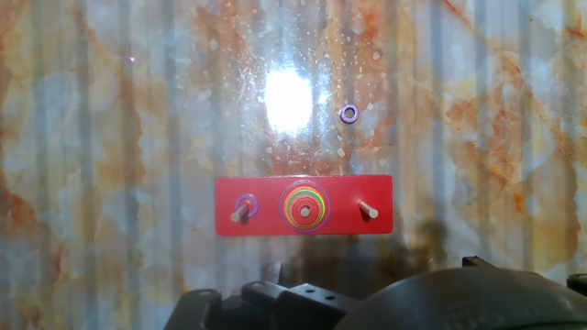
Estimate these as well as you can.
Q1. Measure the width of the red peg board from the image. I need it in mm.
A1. 58

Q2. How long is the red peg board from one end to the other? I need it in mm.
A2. 178

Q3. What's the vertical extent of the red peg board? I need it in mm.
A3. 66

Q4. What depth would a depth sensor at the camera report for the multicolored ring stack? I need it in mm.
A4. 367

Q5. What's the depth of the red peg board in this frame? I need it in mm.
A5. 387

